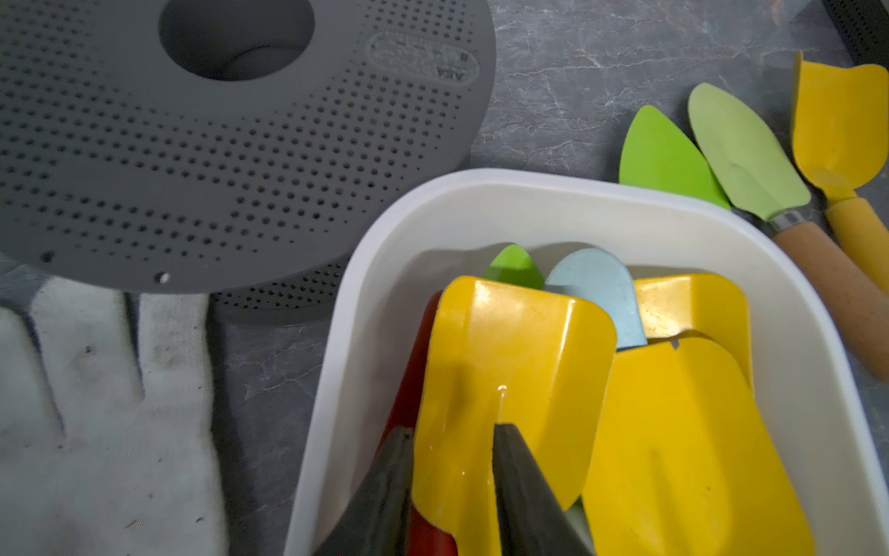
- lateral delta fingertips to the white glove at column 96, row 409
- Something like 0.142 meters left.
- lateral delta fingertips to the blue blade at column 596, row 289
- Something like 0.060 meters right.
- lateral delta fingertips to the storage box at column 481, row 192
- Something like 0.011 meters right.
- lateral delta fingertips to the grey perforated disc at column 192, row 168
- Something like 0.079 meters left.
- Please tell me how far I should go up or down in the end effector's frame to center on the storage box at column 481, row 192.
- You'd move 0.062 meters up.
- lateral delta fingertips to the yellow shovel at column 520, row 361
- Something like 0.025 meters right.
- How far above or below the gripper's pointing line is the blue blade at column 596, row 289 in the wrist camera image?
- 0.024 meters up in the tool frame.
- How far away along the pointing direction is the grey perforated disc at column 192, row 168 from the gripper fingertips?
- The grey perforated disc at column 192, row 168: 0.036 meters.
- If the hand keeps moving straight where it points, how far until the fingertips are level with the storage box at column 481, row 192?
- About 0.042 meters along the axis.
